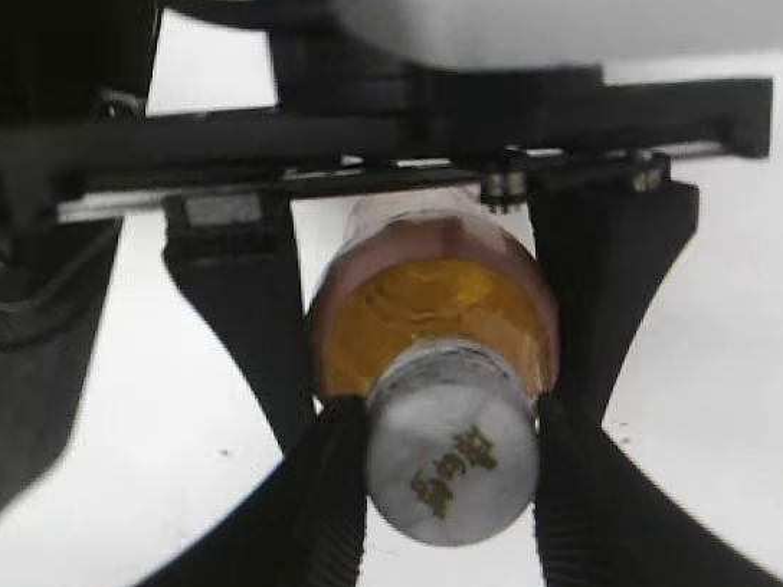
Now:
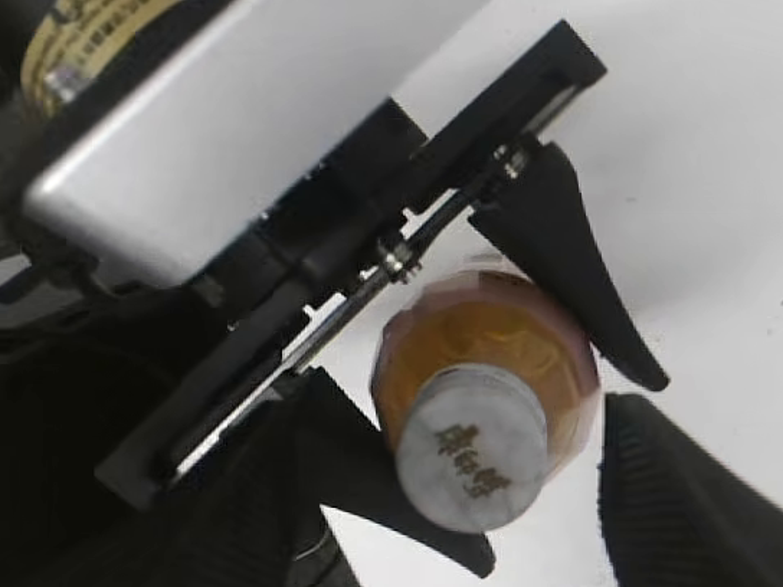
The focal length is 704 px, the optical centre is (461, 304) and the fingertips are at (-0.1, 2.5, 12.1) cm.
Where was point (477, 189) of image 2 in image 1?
[605, 176]
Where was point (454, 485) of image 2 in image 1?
[422, 490]
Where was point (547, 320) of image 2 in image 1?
[550, 329]
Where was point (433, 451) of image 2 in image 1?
[428, 450]
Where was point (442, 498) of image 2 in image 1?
[405, 497]
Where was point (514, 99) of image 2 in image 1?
[680, 120]
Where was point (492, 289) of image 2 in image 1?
[521, 269]
